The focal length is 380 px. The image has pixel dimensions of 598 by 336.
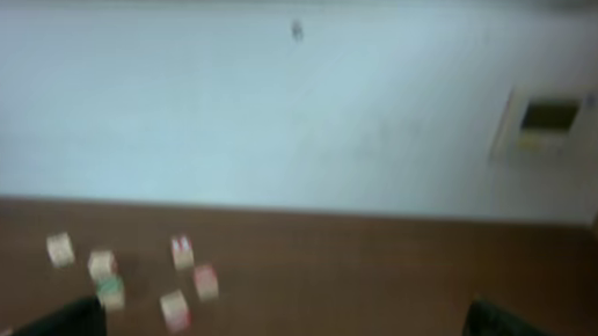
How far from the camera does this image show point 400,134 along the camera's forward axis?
648mm

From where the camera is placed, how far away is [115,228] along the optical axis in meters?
0.664

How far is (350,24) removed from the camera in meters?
0.552

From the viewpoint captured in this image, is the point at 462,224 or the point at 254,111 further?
the point at 462,224

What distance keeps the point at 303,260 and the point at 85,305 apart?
0.556 m

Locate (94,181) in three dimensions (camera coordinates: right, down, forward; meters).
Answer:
(-0.402, 0.026, 0.719)

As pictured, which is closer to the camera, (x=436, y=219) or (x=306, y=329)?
(x=306, y=329)

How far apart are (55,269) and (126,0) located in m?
0.430

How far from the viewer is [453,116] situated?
62.6cm

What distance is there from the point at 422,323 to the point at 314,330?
15.4 centimetres

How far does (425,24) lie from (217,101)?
0.339m

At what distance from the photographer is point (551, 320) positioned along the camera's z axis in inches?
21.53

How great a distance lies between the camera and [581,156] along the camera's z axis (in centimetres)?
65.9

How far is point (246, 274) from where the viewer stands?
0.590 m

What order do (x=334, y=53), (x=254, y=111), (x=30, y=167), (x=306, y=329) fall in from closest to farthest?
(x=306, y=329)
(x=334, y=53)
(x=254, y=111)
(x=30, y=167)

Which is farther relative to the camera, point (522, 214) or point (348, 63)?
point (522, 214)

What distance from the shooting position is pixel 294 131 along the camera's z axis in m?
0.650

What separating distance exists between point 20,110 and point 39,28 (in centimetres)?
16.5

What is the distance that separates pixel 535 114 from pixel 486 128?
0.238 ft

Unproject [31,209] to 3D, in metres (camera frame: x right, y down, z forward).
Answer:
(-0.515, 0.079, 0.696)

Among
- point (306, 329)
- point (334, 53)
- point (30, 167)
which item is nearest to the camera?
point (306, 329)

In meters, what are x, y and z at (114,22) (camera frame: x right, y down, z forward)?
(-0.279, -0.219, 0.558)

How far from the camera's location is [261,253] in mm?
631
